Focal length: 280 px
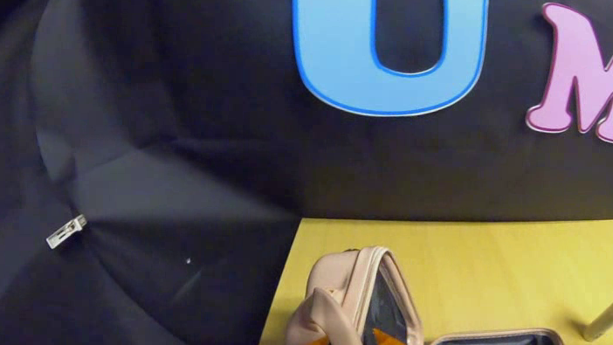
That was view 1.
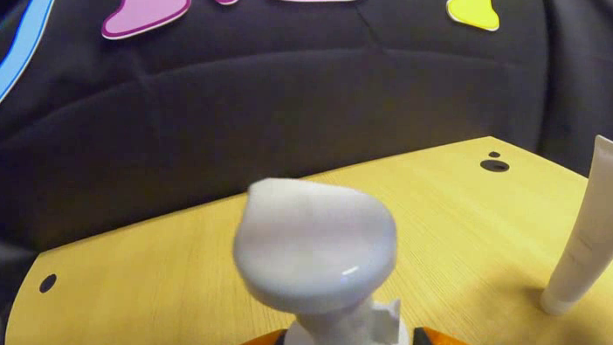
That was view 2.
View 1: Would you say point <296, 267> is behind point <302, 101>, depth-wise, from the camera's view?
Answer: Yes.
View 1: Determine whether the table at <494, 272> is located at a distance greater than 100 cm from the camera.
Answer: No.
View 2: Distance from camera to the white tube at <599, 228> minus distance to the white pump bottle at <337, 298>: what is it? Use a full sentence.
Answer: Depth-wise, the white tube at <599, 228> exceeds the white pump bottle at <337, 298> by 4.7 cm.
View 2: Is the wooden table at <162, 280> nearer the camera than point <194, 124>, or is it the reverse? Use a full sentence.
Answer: Between the wooden table at <162, 280> and point <194, 124>, the one more in the foreground is the wooden table at <162, 280>.
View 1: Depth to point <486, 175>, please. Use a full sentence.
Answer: Point <486, 175> appears at a camera distance of 48.2 cm.
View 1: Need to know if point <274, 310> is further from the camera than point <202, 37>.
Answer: Yes.
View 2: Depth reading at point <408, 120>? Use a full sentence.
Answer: Point <408, 120> is at a depth of 47.0 cm.
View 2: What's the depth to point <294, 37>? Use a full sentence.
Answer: Point <294, 37> lies at roughly 35.0 cm from the camera.
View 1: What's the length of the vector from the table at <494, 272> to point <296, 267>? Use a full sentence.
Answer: distance from the table at <494, 272> to point <296, 267> is roughly 42.3 cm
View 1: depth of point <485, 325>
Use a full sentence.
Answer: In camera coordinates, point <485, 325> has a depth of 34.6 cm.
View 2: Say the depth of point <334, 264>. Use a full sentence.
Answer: Point <334, 264> has a depth from the camera of 5.9 cm.
